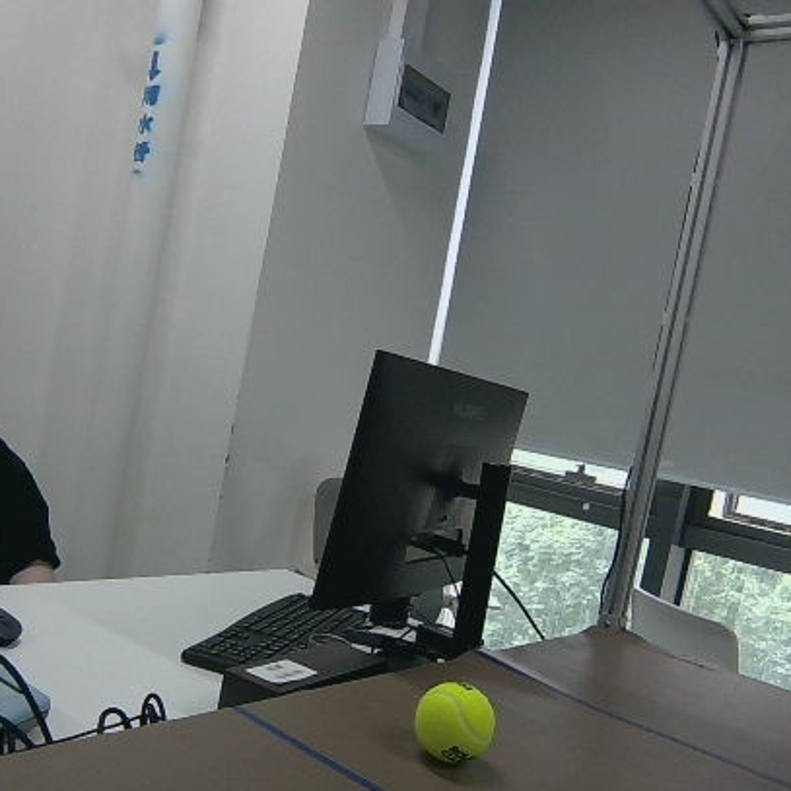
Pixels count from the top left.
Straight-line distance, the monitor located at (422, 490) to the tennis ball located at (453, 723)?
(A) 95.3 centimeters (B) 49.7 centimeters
B
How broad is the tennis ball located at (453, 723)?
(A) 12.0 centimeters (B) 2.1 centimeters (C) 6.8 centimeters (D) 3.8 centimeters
C
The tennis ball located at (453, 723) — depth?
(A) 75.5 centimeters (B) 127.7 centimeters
A
